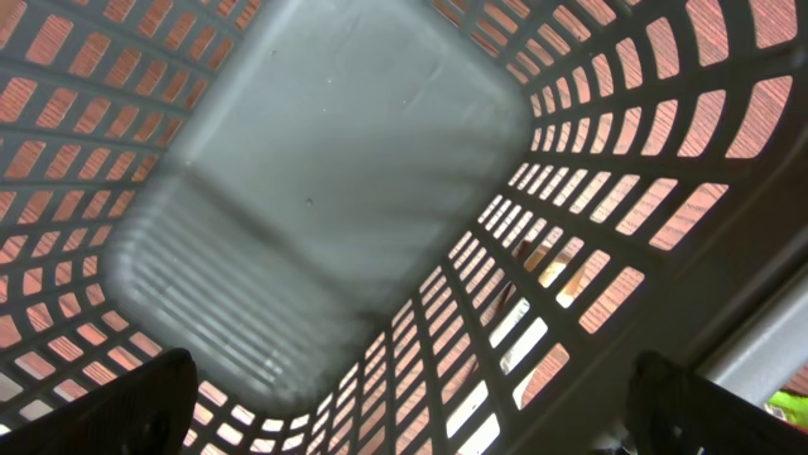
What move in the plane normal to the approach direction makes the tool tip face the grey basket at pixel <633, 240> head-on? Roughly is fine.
Right by 85 millimetres; up by 1 millimetre.

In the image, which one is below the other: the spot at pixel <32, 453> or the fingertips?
The spot at pixel <32, 453> appears below the fingertips in the image.

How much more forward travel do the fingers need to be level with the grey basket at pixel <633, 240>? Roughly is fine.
Approx. 64 millimetres.

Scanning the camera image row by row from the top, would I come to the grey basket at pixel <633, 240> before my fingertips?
Yes.

